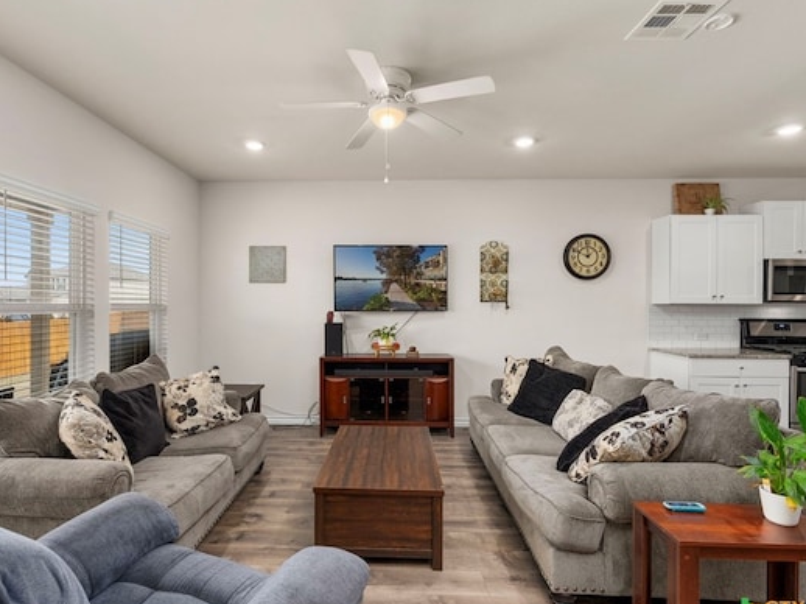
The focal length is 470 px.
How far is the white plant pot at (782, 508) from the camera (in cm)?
167.9
